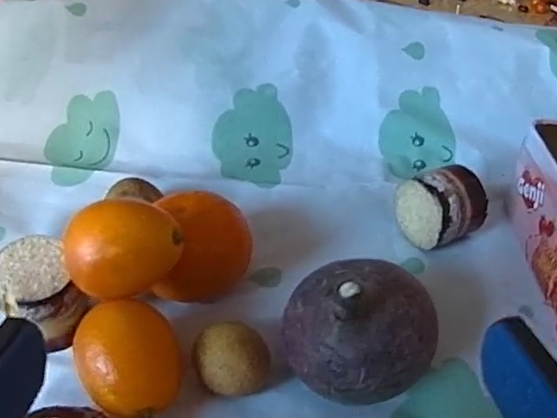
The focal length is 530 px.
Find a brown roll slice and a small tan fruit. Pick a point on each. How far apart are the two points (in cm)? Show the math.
Brown roll slice: at (441, 209), depth: about 21.0 cm
Small tan fruit: at (232, 359), depth: about 15.8 cm
Offset in the image plane: about 9.5 cm
Depth offset = 21.0 - 15.8 = 5.2 cm
Straight-line distance = sqrt(offset in the image plane^2 + depth offset^2) = sqrt(9.5^2 + 5.2^2) = 10.8 cm
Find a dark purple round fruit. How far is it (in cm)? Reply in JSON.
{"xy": [361, 331], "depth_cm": 14.4}
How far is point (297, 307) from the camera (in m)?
0.16
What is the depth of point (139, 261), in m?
0.16
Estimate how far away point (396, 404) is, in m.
0.16
